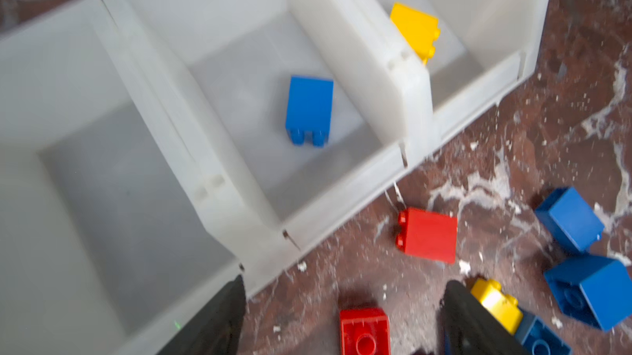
After a vertical flip of this frame, where would the yellow lego @ (500, 304) appear: left or right?
Answer:
right
Which side of the yellow lego @ (500, 304), left or right as the camera sees it, would you poke so that it slides closer to the blue brick @ (595, 292)?
Answer:
left
Is the long red lego @ (364, 325)'s center x pixel coordinate less than the blue brick @ (595, 292)'s?
Answer:
yes
